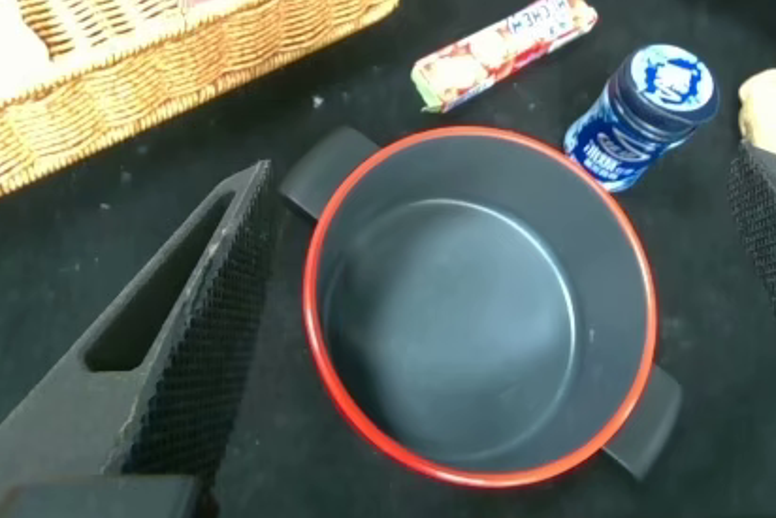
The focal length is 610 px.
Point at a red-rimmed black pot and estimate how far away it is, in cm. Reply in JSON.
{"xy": [481, 291], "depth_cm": 31.0}
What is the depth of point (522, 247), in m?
0.322
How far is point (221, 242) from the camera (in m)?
0.092
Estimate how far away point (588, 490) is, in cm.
28.4
